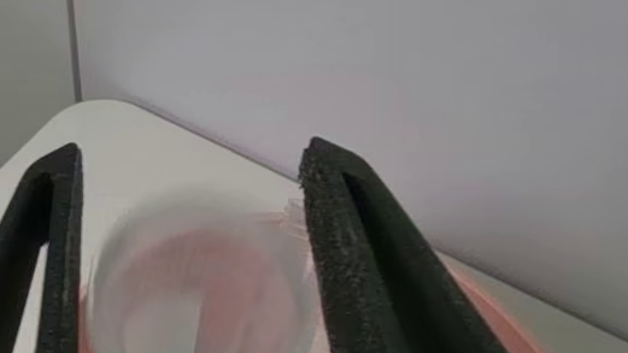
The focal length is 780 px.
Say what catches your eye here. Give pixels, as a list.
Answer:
- bowl (520,345)
- clear test tube (200,333)

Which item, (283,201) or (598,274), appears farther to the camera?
(283,201)

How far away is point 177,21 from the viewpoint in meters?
0.32

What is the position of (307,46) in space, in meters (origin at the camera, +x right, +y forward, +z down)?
(-0.004, 0.301, -0.049)

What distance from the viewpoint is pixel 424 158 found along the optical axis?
12.39 inches

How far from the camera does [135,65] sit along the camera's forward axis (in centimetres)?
35.1

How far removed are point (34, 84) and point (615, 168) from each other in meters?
0.28

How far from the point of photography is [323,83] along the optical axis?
0.31 m

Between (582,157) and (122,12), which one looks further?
(122,12)

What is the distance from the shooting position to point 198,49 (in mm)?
326

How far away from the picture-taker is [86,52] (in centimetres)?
36.1

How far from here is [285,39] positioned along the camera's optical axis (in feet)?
0.99

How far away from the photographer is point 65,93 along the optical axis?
39.2cm

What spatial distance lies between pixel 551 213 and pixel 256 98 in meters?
0.12

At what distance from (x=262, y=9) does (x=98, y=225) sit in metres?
0.11

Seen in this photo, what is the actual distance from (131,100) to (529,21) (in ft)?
0.62

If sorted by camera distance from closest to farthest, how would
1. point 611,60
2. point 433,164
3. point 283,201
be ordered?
point 611,60, point 433,164, point 283,201

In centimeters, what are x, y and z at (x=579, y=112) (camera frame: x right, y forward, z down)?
(8.1, 27.2, -2.0)
